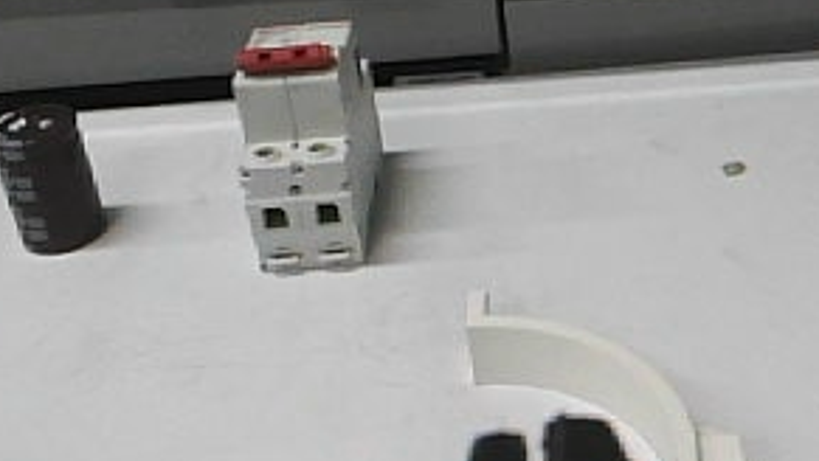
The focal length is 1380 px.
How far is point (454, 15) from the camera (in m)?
0.581
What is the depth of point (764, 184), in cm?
49.4
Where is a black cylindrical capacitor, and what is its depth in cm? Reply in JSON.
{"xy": [40, 153], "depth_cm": 47.8}
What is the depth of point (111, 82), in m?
0.592
